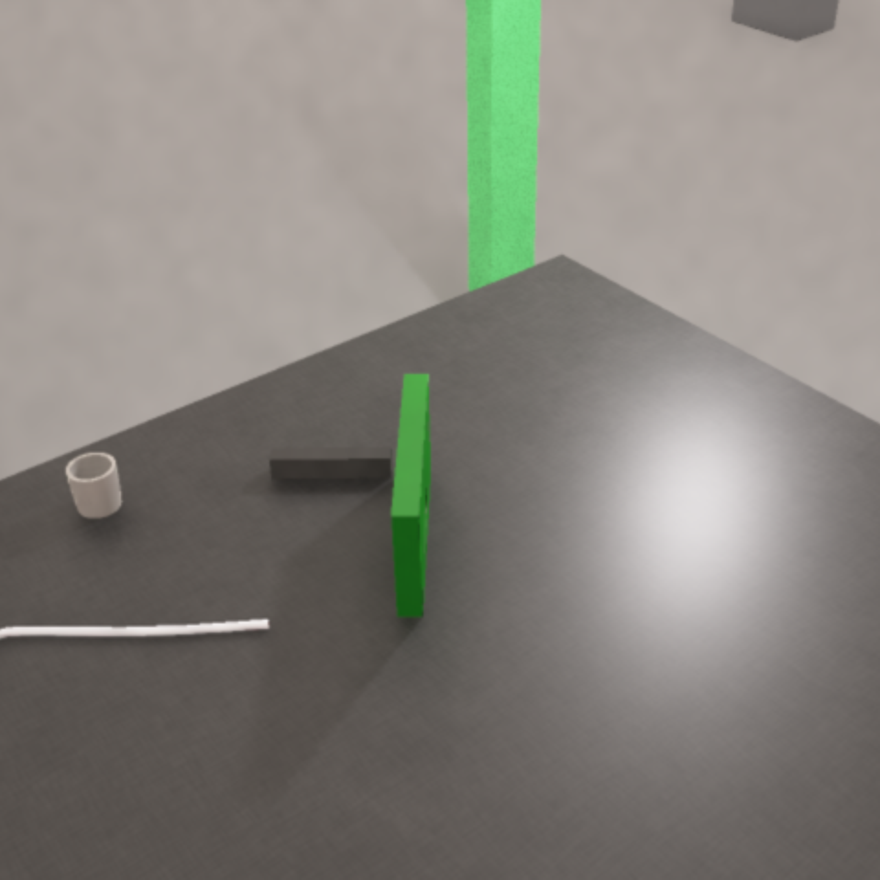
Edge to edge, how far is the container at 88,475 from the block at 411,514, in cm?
25 centimeters
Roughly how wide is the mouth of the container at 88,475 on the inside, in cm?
4 centimeters
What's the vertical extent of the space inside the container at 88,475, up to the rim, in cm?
4 centimeters
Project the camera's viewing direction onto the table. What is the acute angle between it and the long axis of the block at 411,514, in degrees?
2°
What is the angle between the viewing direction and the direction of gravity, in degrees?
54°
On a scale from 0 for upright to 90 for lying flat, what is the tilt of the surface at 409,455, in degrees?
90°
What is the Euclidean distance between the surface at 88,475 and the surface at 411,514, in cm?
35 centimeters
